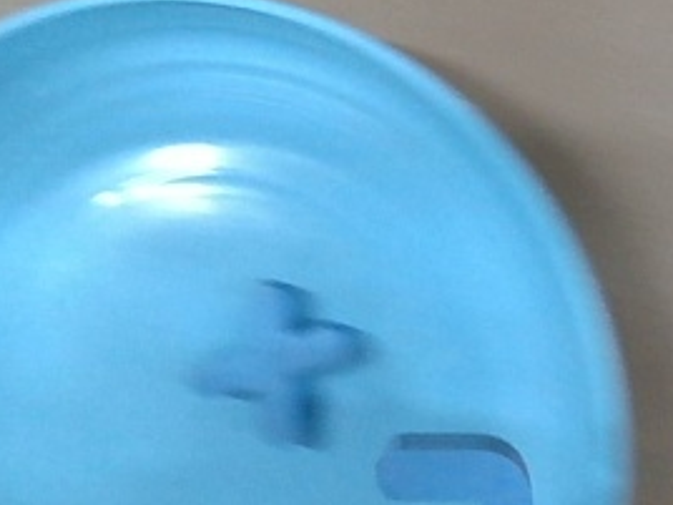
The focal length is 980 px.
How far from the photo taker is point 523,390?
0.21 metres

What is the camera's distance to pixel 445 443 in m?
0.14

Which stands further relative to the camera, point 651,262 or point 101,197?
point 101,197

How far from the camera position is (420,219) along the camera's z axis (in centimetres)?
21.7

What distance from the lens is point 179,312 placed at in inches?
9.46

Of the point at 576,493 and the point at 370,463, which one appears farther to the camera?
the point at 370,463

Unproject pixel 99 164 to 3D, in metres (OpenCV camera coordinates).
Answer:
(-0.054, -0.021, 0.240)

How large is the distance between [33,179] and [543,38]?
0.12 metres

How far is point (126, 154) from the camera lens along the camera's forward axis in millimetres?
238

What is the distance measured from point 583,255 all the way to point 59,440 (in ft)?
0.44

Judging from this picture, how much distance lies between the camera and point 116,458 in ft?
0.81

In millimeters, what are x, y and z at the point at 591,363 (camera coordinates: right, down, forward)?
(54, 23, 200)

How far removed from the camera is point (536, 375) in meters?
0.21

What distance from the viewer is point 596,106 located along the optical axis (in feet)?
0.71

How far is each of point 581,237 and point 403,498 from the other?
98 mm

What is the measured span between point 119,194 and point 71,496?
0.07 metres

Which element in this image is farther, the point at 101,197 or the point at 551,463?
the point at 101,197

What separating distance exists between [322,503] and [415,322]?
49mm

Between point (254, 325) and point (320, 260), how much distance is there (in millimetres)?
22

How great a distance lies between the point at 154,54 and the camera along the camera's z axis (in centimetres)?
22.7

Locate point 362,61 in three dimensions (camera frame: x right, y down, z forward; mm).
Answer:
(6, -40, 206)
